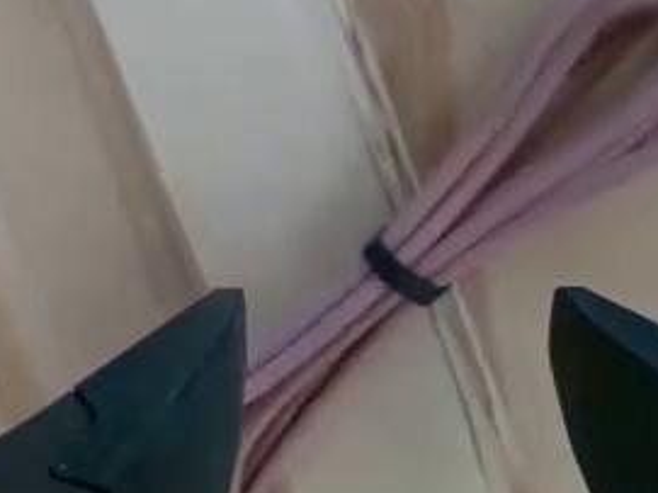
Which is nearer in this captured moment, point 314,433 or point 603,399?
point 603,399

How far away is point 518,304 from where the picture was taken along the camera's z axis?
126mm

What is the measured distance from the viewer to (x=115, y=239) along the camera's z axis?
5.66 inches

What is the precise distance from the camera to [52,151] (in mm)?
142

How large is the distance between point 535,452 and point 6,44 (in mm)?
116

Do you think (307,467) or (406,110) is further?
(307,467)

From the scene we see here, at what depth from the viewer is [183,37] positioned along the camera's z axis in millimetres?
129

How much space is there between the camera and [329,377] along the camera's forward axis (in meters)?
0.13

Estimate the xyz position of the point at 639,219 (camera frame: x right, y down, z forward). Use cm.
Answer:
(4.6, -0.4, 11.7)

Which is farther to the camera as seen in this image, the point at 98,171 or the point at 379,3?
the point at 98,171

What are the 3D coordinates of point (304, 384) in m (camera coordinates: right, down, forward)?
(-0.004, 0.022, 0.129)

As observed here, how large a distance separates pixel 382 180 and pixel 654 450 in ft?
0.20

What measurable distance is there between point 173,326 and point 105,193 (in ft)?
0.19

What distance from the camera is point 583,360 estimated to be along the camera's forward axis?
94 mm

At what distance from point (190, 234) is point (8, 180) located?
0.04m

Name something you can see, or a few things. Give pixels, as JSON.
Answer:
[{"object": "pink USB cable", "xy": [518, 195]}]

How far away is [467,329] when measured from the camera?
12.9 centimetres

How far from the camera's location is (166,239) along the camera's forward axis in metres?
0.14
